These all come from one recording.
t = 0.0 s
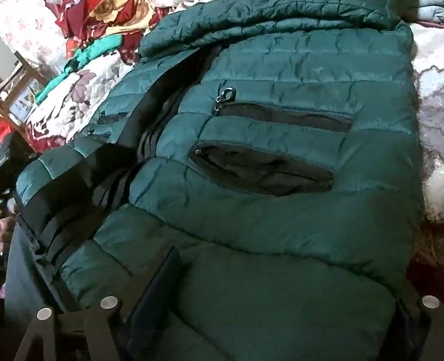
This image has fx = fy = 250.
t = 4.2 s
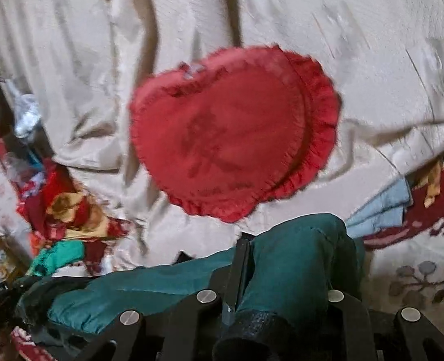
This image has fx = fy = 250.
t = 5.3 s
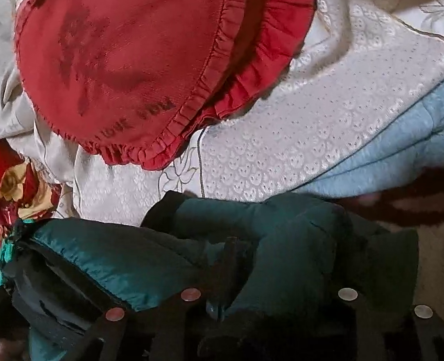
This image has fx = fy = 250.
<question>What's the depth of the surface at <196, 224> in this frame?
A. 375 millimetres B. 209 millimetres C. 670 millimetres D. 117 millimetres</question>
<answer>B</answer>
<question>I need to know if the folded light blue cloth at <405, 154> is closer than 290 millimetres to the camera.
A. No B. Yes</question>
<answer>B</answer>
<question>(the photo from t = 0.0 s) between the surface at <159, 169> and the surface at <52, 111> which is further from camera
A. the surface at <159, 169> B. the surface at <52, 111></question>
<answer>B</answer>
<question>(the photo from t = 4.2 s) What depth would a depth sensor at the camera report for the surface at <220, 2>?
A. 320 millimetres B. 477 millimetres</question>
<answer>B</answer>
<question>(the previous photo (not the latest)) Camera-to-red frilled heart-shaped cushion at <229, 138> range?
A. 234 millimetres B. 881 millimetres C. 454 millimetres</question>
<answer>C</answer>
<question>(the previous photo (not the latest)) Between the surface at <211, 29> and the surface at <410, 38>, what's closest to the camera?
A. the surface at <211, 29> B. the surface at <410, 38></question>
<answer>B</answer>
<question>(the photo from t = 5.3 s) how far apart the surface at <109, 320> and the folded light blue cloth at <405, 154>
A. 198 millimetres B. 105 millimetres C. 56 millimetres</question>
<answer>A</answer>
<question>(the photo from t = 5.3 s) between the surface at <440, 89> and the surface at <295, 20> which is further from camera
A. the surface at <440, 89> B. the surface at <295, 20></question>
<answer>B</answer>
